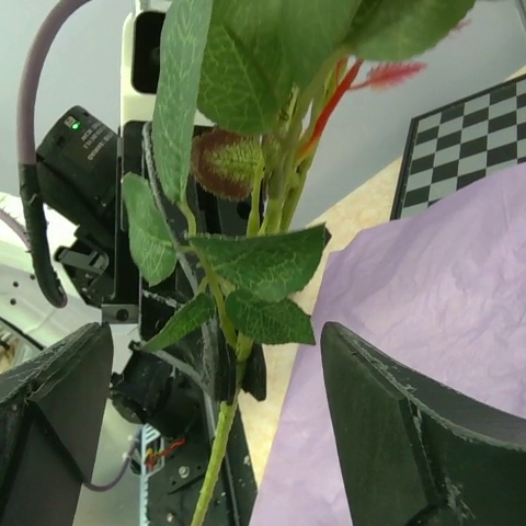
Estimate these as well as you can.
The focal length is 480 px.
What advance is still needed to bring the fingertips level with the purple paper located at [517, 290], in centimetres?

20.0 centimetres.

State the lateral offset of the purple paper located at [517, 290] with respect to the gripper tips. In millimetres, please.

Right: 293 millimetres.

